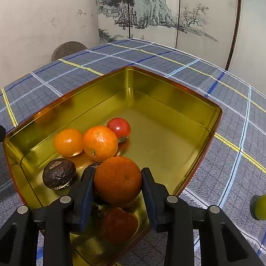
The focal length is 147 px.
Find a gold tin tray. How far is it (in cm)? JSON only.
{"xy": [166, 105], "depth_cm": 23.7}
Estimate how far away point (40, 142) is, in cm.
19.2
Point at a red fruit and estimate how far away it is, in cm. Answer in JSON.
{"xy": [118, 224], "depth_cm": 10.1}
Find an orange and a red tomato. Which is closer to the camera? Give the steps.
Orange: pixel (118, 179), depth: about 9.9 cm
Red tomato: pixel (119, 127), depth: about 17.5 cm
Comparison: 9.9 < 17.5
Answer: orange
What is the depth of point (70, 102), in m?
0.199
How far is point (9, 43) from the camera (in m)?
0.947
